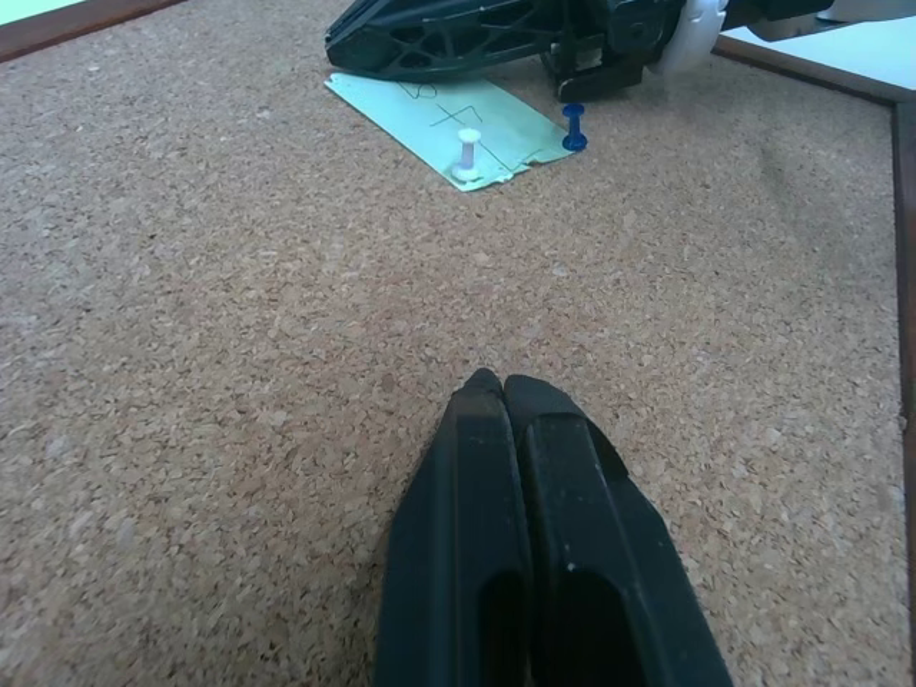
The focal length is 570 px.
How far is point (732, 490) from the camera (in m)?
0.10
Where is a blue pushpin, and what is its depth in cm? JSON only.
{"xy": [574, 142], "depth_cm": 17.2}
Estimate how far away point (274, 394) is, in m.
0.10
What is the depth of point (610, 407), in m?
0.11
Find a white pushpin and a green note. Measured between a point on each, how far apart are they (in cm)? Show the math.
White pushpin: at (465, 172), depth ~ 15.7 cm
Green note: at (424, 115), depth ~ 17.6 cm
Offset across the image ~ 2.7 cm
Depth offset = 17.6 - 15.7 = 1.9 cm
Distance = sqrt(offset across the image**2 + depth offset**2) = sqrt(2.7**2 + 1.9**2) = 3.3 cm
